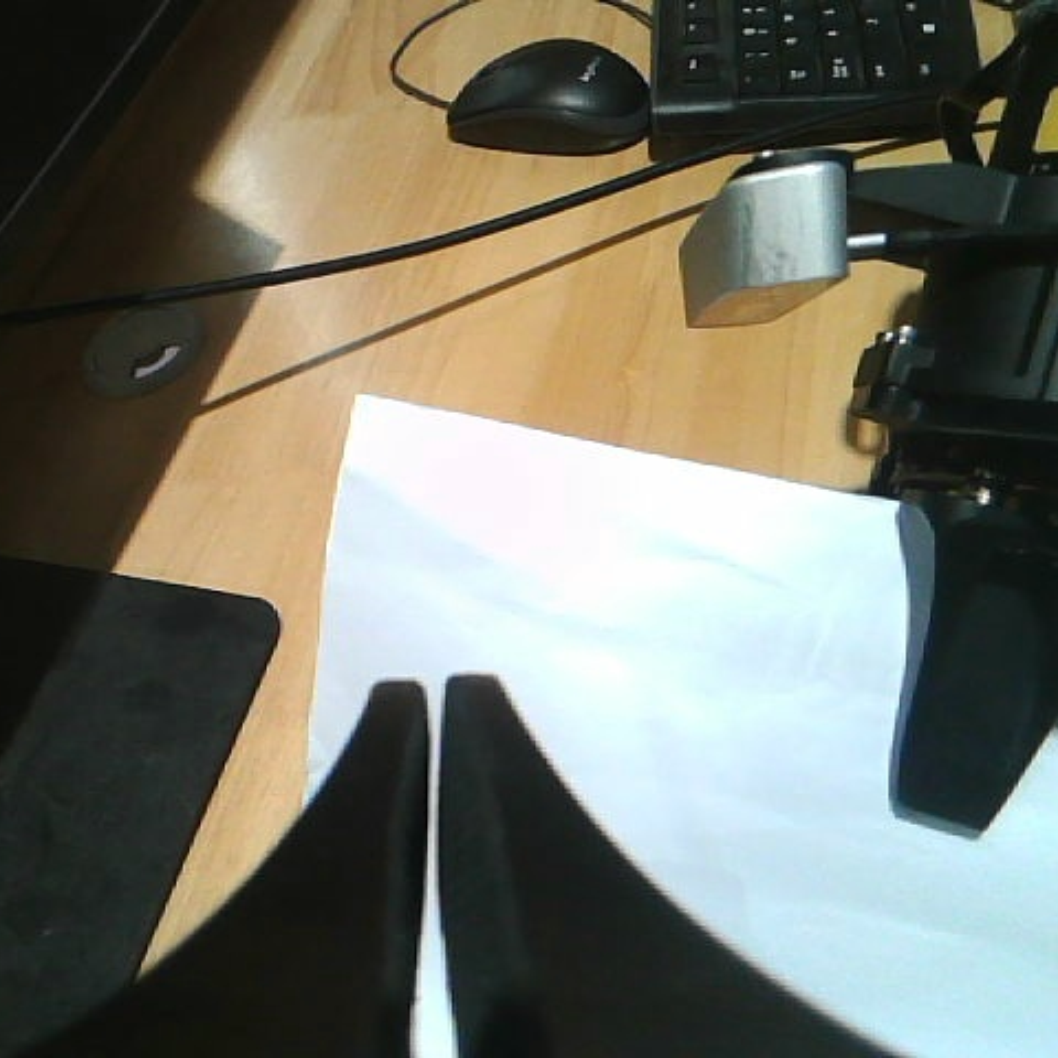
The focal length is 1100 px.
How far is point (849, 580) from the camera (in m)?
0.265
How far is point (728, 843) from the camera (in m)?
0.269
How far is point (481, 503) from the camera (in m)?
0.284
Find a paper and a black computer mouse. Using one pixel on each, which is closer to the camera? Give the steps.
Paper: pixel (686, 622), depth: about 27.3 cm
Black computer mouse: pixel (554, 98), depth: about 53.4 cm
Compare the depths: 27.3 < 53.4
Closer: paper
